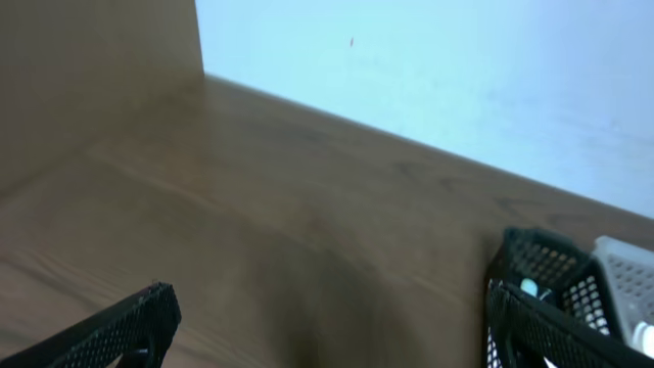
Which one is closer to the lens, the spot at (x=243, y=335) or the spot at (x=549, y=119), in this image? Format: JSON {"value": "spot at (x=243, y=335)"}
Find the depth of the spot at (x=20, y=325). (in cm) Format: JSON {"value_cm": 36.1}
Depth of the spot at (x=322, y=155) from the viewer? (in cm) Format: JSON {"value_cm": 64.0}
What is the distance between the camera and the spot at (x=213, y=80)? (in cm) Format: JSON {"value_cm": 78.7}
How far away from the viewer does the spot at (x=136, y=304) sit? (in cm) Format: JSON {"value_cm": 8.0}
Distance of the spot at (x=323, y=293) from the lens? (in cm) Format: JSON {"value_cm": 43.7}
